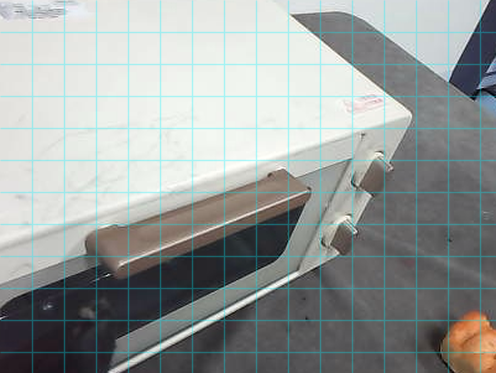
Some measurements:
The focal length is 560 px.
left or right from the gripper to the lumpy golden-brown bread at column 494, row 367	right
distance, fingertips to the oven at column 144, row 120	24.6 centimetres
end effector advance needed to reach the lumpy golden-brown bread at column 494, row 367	30.5 centimetres
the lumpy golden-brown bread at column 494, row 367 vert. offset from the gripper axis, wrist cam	25.8 centimetres down
